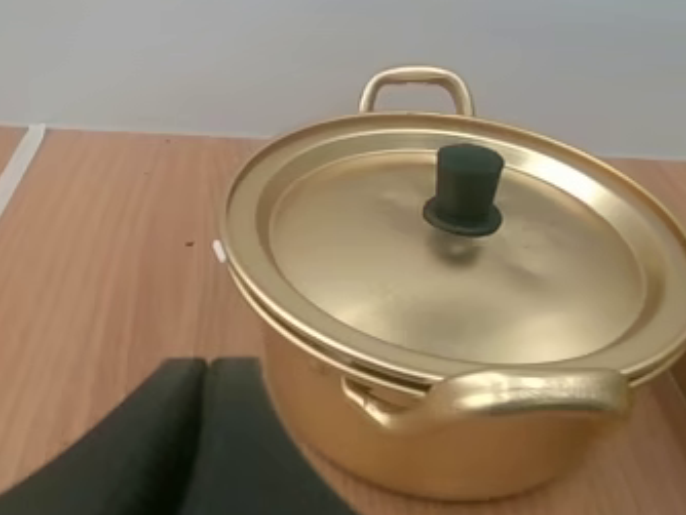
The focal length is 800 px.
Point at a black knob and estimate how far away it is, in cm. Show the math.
Pixel: (467, 189)
Opposite edges: (462, 236), (465, 142)
Apparent span = sqrt((465 - 462)**2 + (236 - 142)**2) = 94 px
Physical span ~ 3.4 cm
Distance from the camera = focal length * physical span / apparent span = 800 * 3.4 / 94 = 28.9 cm
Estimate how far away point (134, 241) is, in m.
0.396
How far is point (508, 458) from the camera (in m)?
0.249
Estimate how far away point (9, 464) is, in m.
0.275
